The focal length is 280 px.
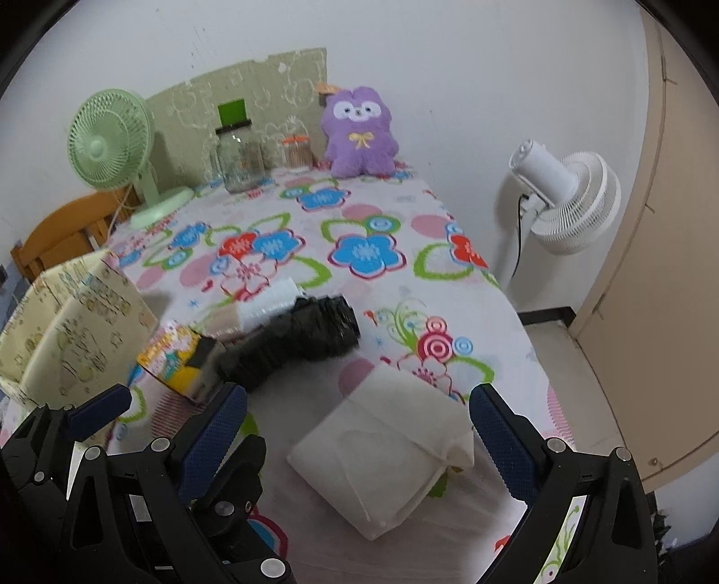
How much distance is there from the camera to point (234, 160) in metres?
0.43

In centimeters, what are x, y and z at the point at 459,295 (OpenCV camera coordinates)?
(9.3, -1.1, 24.1)

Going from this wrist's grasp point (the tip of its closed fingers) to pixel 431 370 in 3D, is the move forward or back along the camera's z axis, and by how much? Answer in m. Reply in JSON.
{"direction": "forward", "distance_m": 0.060}

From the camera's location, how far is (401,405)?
0.15m

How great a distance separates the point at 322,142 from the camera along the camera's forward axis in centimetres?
55.0

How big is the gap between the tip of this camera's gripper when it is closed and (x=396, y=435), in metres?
0.04

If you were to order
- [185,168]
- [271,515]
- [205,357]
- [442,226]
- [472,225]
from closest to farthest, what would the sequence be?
[271,515]
[205,357]
[442,226]
[185,168]
[472,225]

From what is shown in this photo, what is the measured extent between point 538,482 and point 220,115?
1.978 ft

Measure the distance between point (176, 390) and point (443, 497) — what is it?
0.610 feet

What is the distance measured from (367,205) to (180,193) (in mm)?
446

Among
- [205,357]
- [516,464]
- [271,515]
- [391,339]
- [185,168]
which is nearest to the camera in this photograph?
[516,464]

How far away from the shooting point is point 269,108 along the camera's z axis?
0.48m

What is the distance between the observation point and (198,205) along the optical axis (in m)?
0.46

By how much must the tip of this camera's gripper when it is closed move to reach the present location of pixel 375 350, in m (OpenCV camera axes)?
(0.012, -0.005, 0.075)

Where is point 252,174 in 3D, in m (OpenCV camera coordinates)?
(-0.202, -0.257, 0.462)

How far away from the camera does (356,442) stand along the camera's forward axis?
0.440 feet

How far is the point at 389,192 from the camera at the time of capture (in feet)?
1.36

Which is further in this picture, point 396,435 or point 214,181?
point 214,181

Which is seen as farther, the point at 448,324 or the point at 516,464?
the point at 448,324

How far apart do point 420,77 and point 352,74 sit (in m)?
0.15

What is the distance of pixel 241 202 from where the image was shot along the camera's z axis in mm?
438

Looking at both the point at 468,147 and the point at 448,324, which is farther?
the point at 468,147

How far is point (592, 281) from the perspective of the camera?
0.92 meters

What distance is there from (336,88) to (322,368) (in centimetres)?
57.3

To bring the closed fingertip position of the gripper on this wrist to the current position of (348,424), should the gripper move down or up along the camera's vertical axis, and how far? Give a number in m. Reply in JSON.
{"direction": "down", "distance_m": 0.028}

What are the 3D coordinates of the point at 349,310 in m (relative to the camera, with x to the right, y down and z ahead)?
(-0.006, 0.002, 0.203)

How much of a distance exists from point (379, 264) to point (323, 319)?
11.1 centimetres
